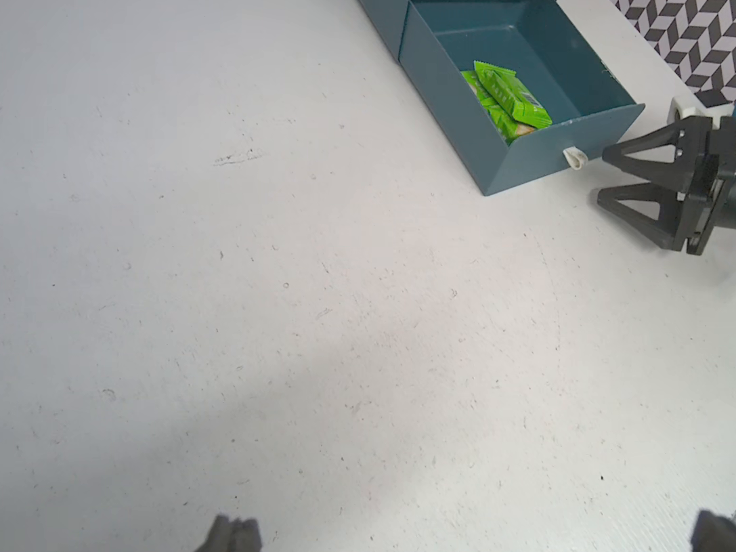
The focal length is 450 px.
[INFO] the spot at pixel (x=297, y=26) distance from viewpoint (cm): 49
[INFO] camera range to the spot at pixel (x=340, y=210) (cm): 38
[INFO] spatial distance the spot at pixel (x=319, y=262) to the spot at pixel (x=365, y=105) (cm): 18
